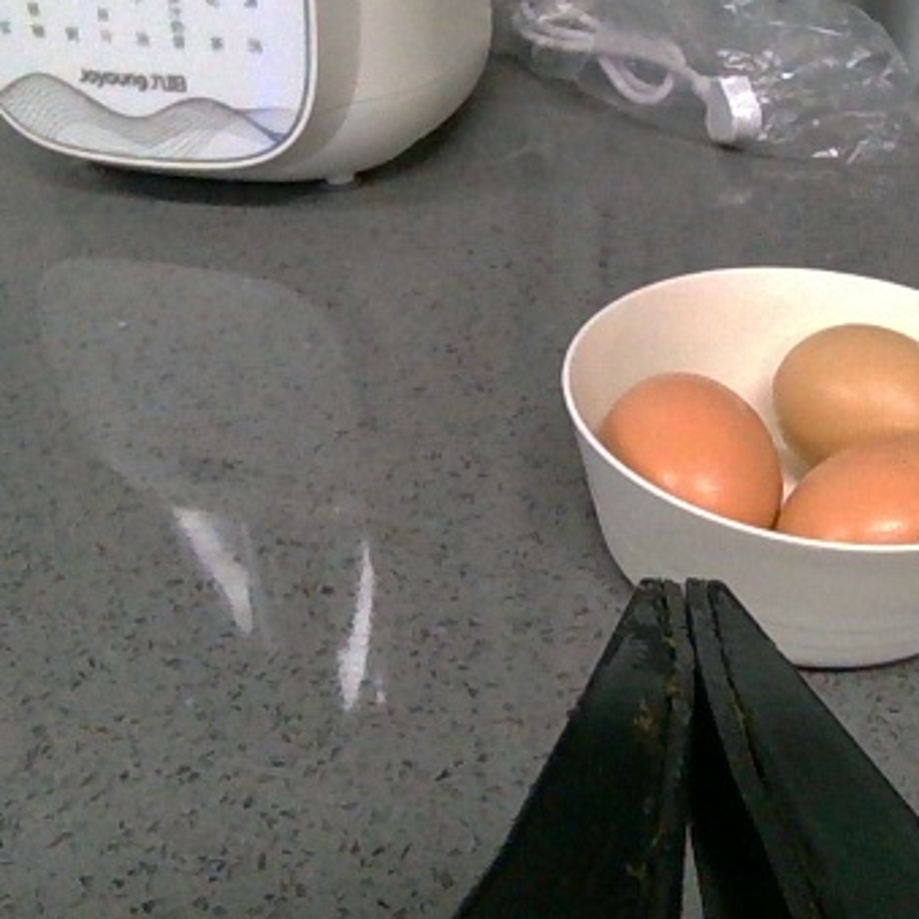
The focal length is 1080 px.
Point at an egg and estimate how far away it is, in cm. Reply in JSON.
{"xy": [679, 429], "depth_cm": 24.4}
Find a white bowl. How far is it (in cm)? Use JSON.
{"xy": [841, 605], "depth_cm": 21.3}
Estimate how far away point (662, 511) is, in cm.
21.6
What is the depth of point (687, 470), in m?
0.235
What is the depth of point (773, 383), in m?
0.292
